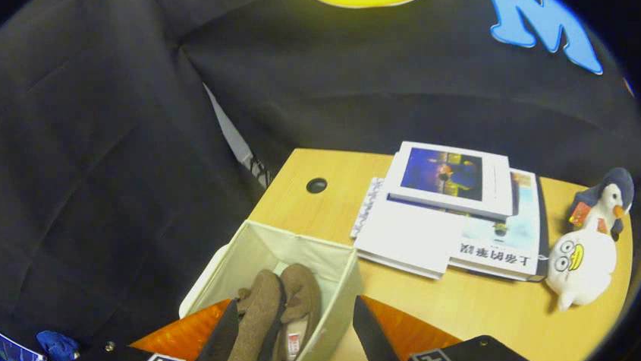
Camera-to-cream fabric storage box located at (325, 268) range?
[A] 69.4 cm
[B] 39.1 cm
B
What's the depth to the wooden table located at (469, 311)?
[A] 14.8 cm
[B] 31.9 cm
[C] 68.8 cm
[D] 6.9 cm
B
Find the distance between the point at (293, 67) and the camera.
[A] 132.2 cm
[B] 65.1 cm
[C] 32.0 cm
B
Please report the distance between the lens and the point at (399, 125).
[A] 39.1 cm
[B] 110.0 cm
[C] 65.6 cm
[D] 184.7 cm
C
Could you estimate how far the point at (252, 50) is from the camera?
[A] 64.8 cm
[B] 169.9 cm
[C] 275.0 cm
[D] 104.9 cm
A
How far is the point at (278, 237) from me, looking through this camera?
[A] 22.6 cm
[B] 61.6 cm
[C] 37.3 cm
C
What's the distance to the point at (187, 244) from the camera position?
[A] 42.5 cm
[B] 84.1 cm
B
